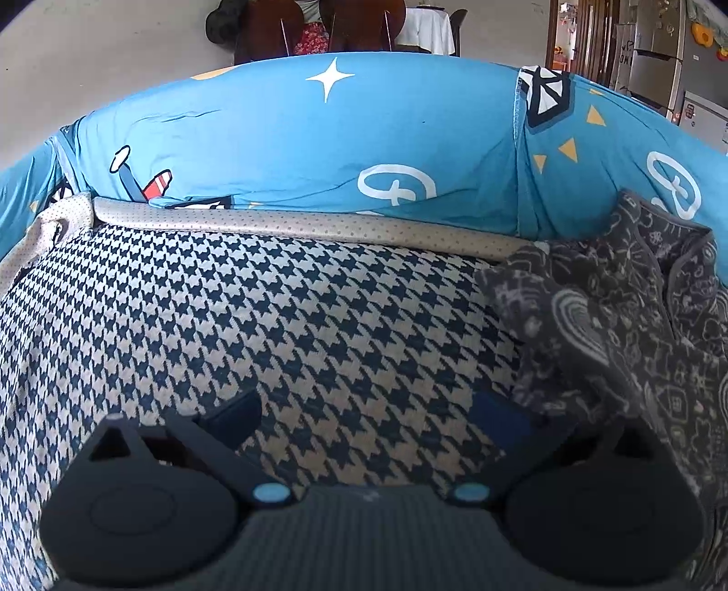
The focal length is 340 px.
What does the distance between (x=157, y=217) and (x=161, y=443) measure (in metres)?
0.38

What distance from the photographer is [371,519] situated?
0.05 metres

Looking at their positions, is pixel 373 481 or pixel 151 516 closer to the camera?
pixel 151 516

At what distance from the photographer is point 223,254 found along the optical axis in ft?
1.00

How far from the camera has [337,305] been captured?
25.5 centimetres

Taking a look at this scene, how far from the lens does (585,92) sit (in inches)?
8.48

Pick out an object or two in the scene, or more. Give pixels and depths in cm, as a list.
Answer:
- cover (273, 328): 24.4 cm

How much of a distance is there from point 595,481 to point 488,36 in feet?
13.13

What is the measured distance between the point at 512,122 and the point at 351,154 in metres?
0.15

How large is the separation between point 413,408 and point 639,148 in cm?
31.0

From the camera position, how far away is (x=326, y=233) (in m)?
0.32

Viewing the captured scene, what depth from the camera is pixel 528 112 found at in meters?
0.23

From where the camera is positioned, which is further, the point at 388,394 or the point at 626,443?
the point at 388,394

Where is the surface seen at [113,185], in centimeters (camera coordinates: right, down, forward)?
(-40.1, -20.0, 38.6)

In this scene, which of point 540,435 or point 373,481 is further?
point 373,481

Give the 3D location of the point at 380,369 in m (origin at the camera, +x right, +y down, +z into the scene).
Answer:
(0.006, 0.035, 0.218)

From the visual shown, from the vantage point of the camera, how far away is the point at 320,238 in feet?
1.05

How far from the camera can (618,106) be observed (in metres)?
0.21
